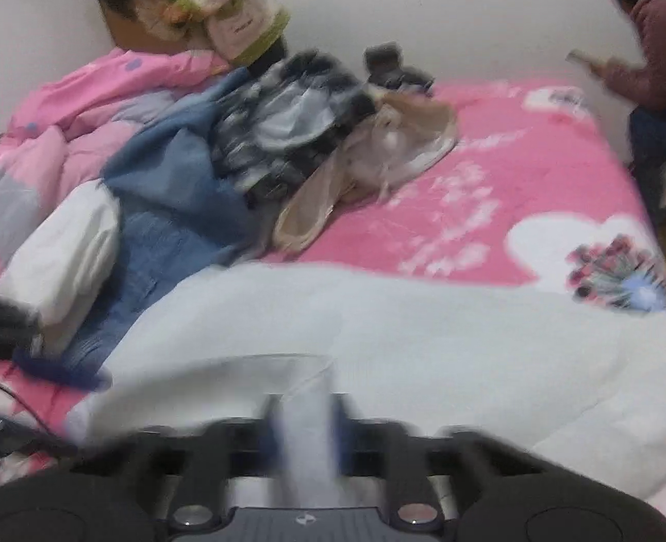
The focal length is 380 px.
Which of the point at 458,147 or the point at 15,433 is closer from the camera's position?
the point at 15,433

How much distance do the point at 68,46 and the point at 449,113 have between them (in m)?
2.48

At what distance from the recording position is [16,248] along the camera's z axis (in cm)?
46.4

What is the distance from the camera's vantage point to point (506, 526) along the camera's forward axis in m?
0.05

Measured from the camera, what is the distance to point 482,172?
410mm

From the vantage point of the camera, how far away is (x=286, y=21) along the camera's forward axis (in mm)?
1196

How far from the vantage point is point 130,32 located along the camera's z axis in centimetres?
182.0

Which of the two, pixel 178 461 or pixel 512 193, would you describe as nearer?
pixel 178 461

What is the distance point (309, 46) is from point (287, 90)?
4.750 feet

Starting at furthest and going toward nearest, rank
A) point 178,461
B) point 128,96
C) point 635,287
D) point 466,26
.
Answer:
point 466,26
point 128,96
point 635,287
point 178,461

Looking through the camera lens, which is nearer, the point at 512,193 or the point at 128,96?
the point at 512,193

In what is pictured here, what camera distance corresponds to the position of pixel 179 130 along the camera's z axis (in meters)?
0.37

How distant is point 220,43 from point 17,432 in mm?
1403

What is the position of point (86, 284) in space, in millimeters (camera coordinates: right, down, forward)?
(-240, 8, 320)

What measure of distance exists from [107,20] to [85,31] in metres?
0.18

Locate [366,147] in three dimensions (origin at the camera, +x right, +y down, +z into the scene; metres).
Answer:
(0.037, -0.136, 0.405)

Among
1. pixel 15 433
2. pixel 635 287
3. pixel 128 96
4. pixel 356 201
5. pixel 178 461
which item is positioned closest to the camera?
pixel 178 461

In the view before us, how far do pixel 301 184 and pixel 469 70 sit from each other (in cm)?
136.7

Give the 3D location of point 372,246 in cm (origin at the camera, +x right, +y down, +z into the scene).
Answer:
(3.6, -2.2, 34.8)

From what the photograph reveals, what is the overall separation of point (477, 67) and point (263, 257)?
56.01 inches

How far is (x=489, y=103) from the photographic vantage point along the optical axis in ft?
2.17

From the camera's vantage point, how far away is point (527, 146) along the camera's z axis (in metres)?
0.45

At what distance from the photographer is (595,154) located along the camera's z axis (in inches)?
15.55
